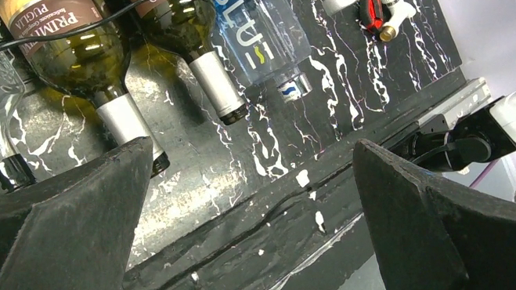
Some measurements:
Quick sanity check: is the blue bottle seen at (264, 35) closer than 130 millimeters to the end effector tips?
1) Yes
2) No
2
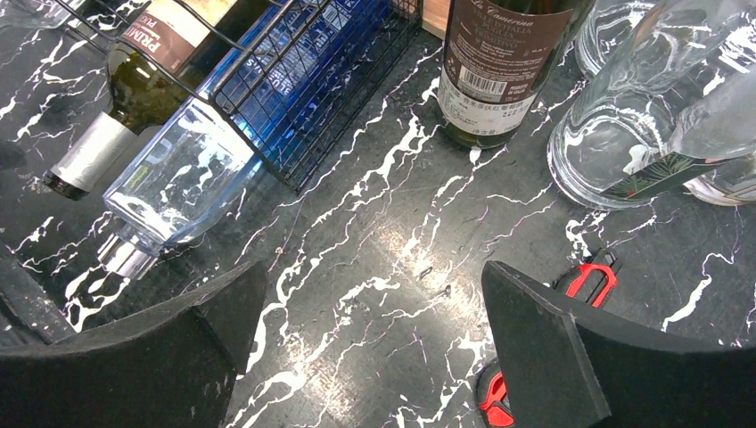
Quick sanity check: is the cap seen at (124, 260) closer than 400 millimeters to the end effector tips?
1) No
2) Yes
2
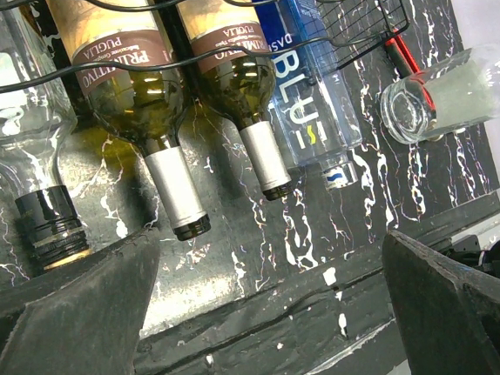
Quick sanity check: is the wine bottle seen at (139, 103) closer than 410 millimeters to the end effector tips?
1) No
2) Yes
2
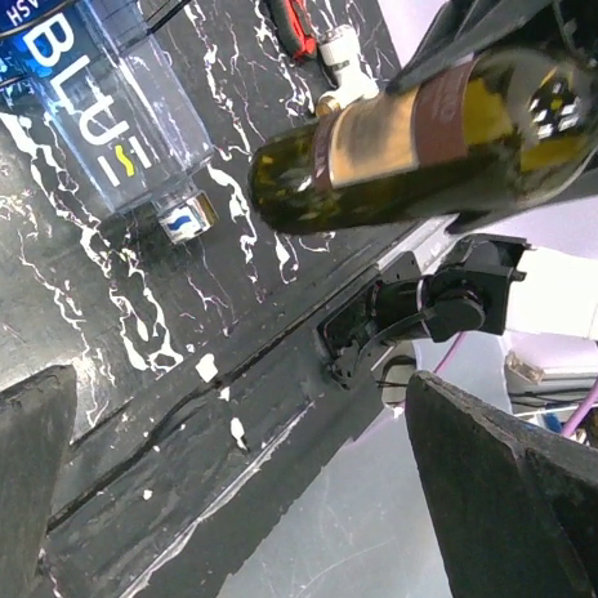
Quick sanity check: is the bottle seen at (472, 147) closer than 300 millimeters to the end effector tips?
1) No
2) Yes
2
